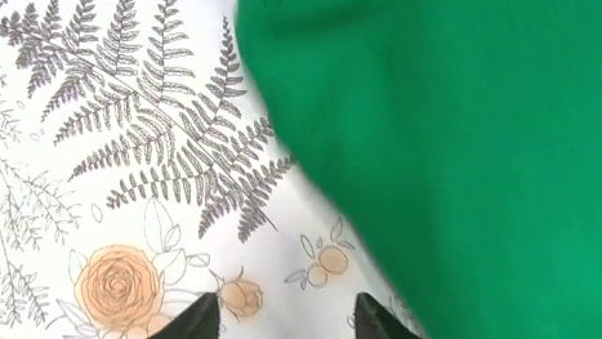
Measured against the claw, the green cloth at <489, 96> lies right.
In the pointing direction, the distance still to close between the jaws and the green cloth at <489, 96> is 9.1cm.
